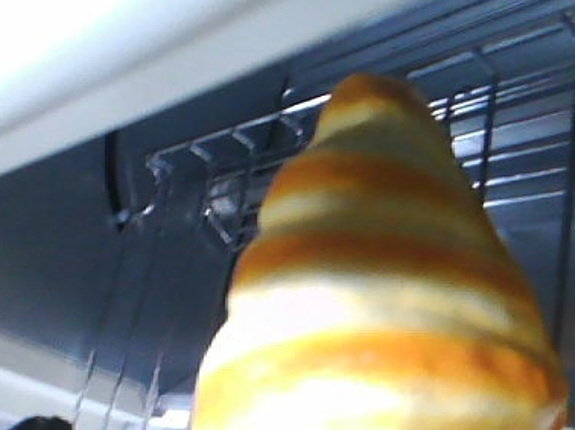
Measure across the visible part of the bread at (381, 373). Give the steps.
True size ≈ 6.8 cm
Edge pixels: (220, 328), (558, 424)
Size in pixels = sqrt((558 - 220)^2 + (424 - 328)^2) = 351 px
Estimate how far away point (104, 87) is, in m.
0.069
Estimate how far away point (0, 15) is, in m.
0.069
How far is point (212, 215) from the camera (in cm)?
30.8
